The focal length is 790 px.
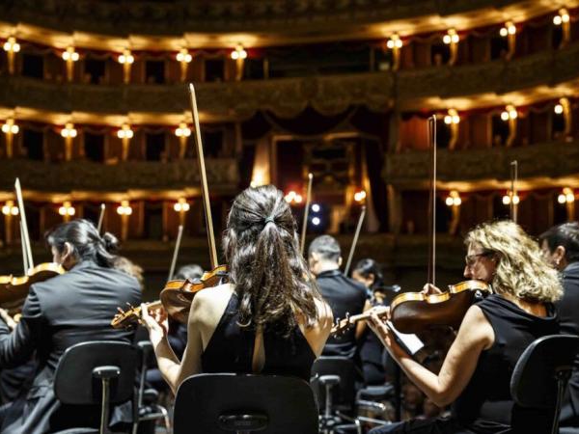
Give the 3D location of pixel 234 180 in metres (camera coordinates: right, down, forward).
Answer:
(-1.51, -1.01, 22.05)

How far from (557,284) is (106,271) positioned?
2364 mm

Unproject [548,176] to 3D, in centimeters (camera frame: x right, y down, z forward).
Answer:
(627, -99, 1905)

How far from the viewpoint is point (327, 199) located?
865 inches

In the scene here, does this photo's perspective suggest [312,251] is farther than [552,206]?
No

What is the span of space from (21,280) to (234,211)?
2.53 meters

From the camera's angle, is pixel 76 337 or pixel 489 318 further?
pixel 76 337

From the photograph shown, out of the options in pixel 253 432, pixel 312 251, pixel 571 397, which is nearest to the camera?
pixel 253 432

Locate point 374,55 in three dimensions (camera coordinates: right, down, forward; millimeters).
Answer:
(2399, -4541, 22223)

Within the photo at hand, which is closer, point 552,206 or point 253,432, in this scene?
point 253,432

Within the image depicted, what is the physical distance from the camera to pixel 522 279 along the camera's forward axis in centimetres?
337

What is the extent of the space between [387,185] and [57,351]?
17.7 meters

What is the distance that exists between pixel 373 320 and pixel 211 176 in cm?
1901

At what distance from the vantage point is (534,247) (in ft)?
11.4

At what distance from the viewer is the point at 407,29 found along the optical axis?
70.9 ft

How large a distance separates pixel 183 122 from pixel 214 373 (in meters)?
21.0

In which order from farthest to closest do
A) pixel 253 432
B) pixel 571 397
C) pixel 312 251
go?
pixel 312 251, pixel 571 397, pixel 253 432

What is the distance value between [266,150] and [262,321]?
1993cm

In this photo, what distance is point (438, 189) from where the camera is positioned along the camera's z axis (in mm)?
21005

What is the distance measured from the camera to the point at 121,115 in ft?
74.1

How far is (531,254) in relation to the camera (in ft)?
11.3

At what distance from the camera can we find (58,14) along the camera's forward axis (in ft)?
71.9

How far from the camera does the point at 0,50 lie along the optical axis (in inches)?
863
